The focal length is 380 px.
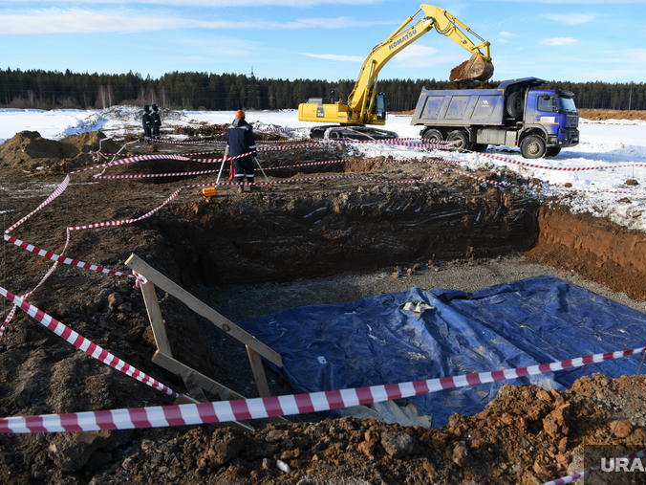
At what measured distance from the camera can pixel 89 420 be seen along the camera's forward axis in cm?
217

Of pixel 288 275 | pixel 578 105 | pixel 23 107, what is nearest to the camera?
pixel 288 275

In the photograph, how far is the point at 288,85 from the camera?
62.0m

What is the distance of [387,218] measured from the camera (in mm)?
8576

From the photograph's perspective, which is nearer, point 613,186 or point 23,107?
point 613,186

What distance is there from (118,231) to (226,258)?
2.02 metres

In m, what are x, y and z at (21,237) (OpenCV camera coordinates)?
(-4.80, -0.08, 6.26)

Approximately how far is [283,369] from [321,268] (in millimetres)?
3301

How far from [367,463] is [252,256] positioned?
230 inches

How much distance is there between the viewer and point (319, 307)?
682 centimetres

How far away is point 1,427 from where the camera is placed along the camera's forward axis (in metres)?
2.13

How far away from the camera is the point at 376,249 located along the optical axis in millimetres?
8465

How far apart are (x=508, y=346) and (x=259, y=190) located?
5879mm

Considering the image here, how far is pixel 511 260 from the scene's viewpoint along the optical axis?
890 cm

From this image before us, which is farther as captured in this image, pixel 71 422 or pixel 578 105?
pixel 578 105

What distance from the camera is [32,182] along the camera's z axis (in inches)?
422

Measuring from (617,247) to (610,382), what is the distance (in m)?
5.54

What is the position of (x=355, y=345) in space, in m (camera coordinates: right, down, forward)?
(0.49, 1.56, 5.80)

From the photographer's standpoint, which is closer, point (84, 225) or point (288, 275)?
point (84, 225)

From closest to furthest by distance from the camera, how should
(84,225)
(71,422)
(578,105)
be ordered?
1. (71,422)
2. (84,225)
3. (578,105)

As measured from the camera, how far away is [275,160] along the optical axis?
1398 centimetres

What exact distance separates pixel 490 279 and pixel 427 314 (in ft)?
7.73

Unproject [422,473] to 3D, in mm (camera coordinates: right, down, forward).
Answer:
(646, 1495, 2473)
